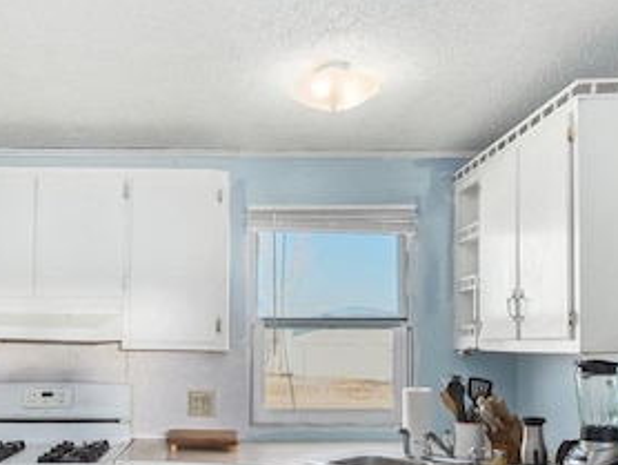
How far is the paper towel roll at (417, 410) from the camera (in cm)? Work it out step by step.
Edges: (416, 386), (416, 441)
True span ≈ 23.0 cm
Apparent span = 441 - 386 = 55 px
Focal length ≈ 680 px
Depth = focal length × true span / apparent span = 680 × 23.0 / 55 = 284.4 cm
